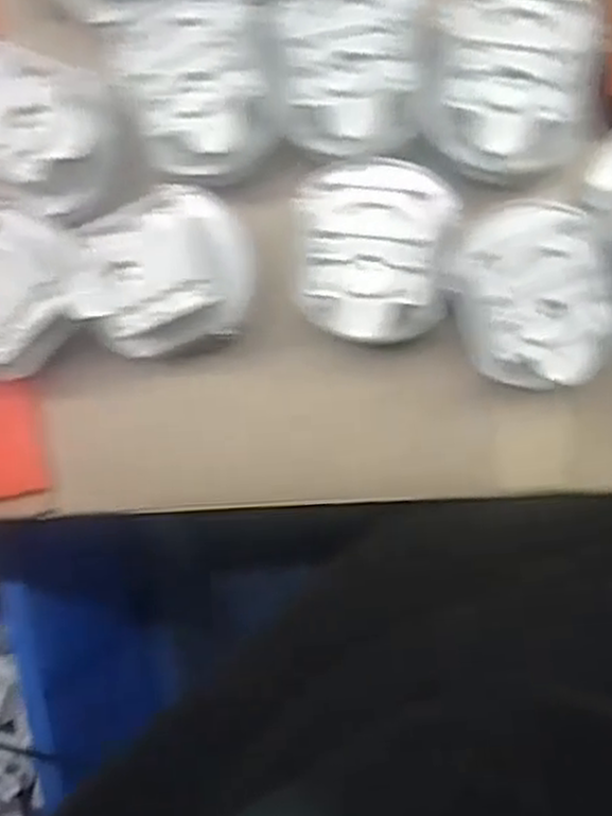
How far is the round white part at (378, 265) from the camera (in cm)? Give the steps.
Endpoints: (378, 160), (378, 348)
Physical span ≈ 7.6 cm
Span in pixels = 348 - 160 = 188 px
Focal length ≈ 840 px
Distance from the camera = focal length * physical span / span in pixels = 840 * 7.6 / 188 = 34.0 cm
